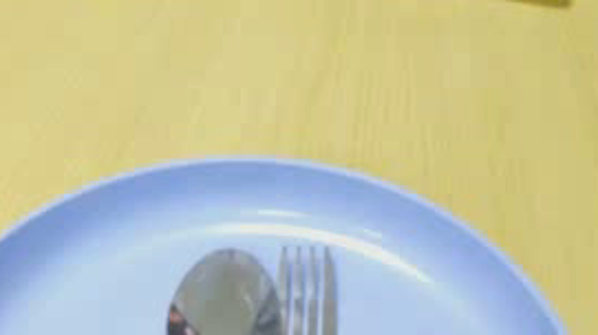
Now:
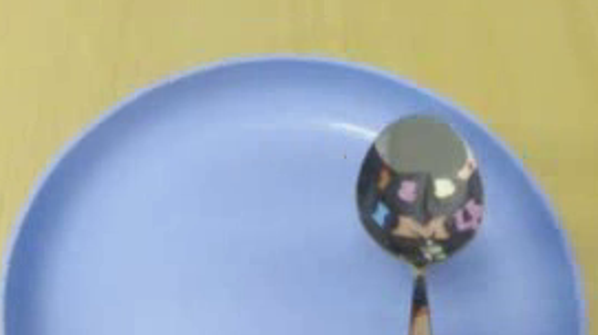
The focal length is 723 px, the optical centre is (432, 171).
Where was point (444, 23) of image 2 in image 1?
[460, 152]
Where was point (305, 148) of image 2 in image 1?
[272, 255]
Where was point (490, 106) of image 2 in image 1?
[507, 235]
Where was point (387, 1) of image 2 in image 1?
[400, 130]
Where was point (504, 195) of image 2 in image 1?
[501, 316]
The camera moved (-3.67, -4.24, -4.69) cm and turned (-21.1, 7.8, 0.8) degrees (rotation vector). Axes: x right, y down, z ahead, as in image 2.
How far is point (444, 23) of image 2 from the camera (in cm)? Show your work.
In image 1: (460, 152)
Lens distortion: too large to triangulate
Estimated depth: about 34.4 cm
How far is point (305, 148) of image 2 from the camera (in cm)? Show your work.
In image 1: (272, 255)
Lens distortion: too large to triangulate
Estimated depth: about 28.0 cm
